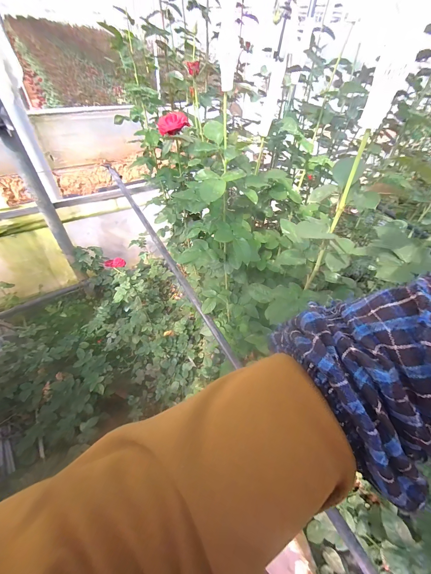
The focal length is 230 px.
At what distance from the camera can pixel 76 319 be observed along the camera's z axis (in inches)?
50.45

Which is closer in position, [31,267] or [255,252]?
[255,252]

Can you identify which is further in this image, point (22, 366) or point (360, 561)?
point (22, 366)

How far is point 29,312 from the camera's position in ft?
3.908

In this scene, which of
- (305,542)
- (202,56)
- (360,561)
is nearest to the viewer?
(360,561)

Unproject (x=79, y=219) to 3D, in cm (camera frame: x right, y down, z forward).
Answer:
(-67.4, -33.3, 116.0)

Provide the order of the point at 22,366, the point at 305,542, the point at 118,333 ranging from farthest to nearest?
the point at 118,333 > the point at 22,366 > the point at 305,542

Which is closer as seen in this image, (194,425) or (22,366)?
(194,425)

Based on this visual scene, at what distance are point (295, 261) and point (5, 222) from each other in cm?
118.2

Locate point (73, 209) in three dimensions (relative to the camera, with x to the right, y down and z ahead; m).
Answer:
(-0.677, -0.369, 1.115)

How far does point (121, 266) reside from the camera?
1.072m

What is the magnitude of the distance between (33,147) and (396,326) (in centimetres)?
135.1

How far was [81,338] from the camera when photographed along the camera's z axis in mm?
1213

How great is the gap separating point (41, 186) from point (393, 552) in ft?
4.936

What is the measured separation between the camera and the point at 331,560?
25.31 inches

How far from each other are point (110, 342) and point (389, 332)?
1.239 meters

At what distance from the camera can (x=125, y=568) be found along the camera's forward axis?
8.4cm

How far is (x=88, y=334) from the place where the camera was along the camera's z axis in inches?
49.84

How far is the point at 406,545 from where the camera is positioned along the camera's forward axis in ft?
1.256

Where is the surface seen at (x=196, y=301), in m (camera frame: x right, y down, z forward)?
(-0.049, 0.040, 0.617)

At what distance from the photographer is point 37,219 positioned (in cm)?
103.0

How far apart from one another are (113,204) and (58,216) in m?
0.275

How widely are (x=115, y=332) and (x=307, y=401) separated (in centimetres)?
118.6
